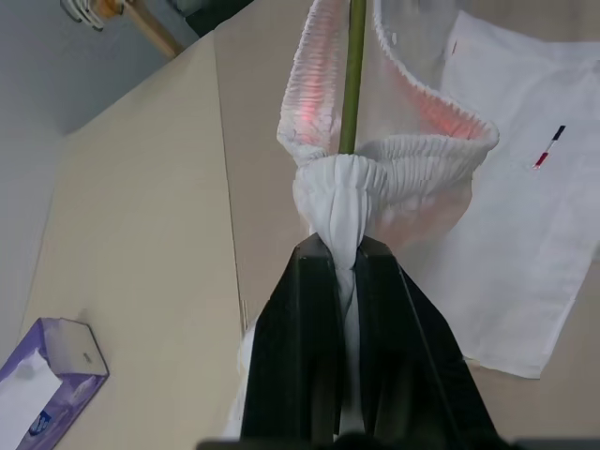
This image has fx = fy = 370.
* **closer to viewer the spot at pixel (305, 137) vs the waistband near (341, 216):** The waistband near (341, 216)
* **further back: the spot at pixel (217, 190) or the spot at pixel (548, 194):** The spot at pixel (217, 190)
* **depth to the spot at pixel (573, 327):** 0.200 m
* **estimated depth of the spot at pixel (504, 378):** 0.209 m
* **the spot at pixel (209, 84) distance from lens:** 0.534 m
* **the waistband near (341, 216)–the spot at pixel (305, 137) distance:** 0.045 m
